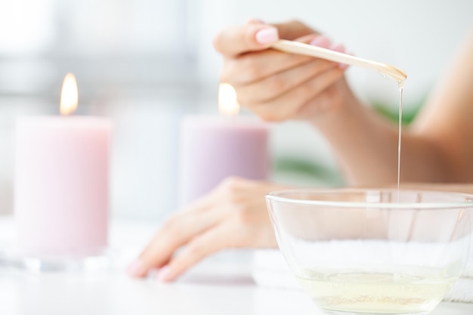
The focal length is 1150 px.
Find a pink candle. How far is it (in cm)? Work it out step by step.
Position in the image: (62, 184)
Endpoints: (60, 252), (63, 116)
Size in pixels = sqrt((63 - 60)^2 + (252 - 116)^2) = 136 px
Physical size ≈ 10.0 cm
Distance = focal length * physical size / size in pixels = 1150 * 10.0 / 136 = 84.6 cm
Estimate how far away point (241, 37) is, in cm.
76.5
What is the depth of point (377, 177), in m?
1.08
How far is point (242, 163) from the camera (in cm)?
95.2
